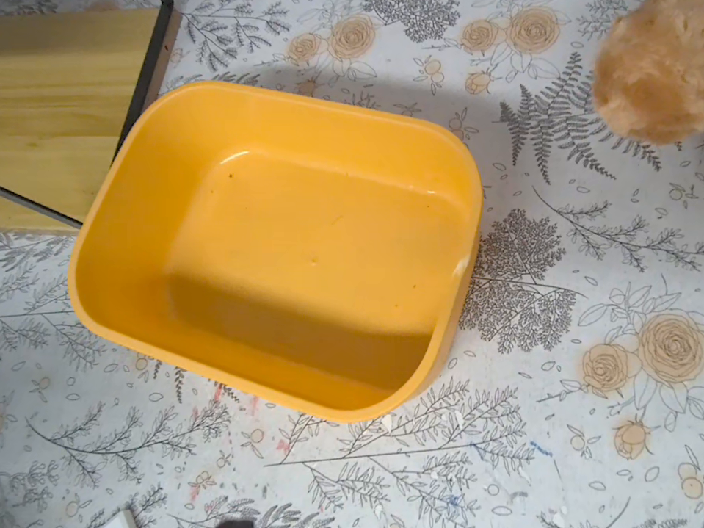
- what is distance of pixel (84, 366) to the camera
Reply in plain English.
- Judging by eye, pixel (84, 366) is 41.9 cm from the camera.
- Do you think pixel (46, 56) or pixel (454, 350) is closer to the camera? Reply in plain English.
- For pixel (46, 56) versus pixel (454, 350), closer to the camera is pixel (454, 350).
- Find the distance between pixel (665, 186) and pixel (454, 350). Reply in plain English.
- Pixel (454, 350) lies at a distance from pixel (665, 186) of about 16.9 cm.
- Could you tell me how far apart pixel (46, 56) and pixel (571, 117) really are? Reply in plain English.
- Straight-line distance, pixel (46, 56) to pixel (571, 117): 47.5 cm.
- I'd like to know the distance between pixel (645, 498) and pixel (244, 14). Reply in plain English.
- A straight line from pixel (645, 498) to pixel (244, 14) would be 46.9 cm long.
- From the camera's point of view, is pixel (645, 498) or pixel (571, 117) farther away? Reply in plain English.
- Between pixel (645, 498) and pixel (571, 117), the one that lies farther from the camera is pixel (571, 117).
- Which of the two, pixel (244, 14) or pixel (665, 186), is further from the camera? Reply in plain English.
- Of the two, pixel (244, 14) and pixel (665, 186), the farther is pixel (244, 14).
